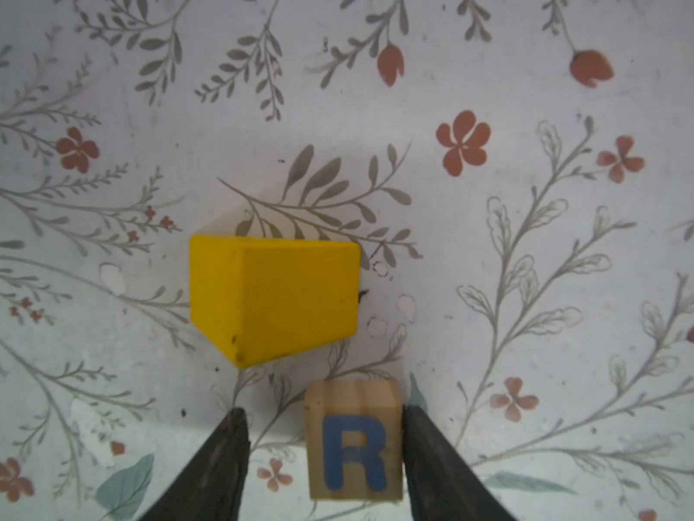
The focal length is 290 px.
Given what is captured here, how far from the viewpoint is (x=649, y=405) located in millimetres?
100

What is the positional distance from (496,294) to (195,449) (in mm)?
119

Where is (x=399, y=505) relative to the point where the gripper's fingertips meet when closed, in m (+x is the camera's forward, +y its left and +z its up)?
(0.012, -0.025, -0.032)

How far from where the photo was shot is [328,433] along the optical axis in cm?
8.8

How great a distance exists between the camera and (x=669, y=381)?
0.324 ft

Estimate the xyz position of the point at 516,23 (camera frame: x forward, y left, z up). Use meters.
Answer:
(0.087, -0.049, 0.064)

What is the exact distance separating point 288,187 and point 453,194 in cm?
5.3

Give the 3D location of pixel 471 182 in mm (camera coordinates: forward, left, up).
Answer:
(93, -38, 23)

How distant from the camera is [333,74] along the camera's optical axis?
90 millimetres

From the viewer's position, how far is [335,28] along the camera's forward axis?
3.48 inches

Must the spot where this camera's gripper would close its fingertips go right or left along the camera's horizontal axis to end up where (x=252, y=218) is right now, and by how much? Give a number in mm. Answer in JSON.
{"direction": "left", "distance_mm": 25}

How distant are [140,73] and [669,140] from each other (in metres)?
0.162

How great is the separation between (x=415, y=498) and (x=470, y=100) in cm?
11.2

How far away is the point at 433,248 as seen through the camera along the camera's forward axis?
0.096m

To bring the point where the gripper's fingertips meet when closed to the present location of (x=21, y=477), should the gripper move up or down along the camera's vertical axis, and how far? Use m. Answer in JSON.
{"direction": "down", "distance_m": 0.033}

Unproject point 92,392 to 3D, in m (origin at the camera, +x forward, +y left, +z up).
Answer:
(0.105, 0.096, -0.047)

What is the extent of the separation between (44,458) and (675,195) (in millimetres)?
235

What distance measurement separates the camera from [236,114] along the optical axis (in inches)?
3.62

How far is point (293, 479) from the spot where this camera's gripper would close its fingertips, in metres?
0.030

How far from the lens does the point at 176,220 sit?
0.316 ft

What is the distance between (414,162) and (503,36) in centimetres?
4.1

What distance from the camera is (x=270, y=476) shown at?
0.107 m
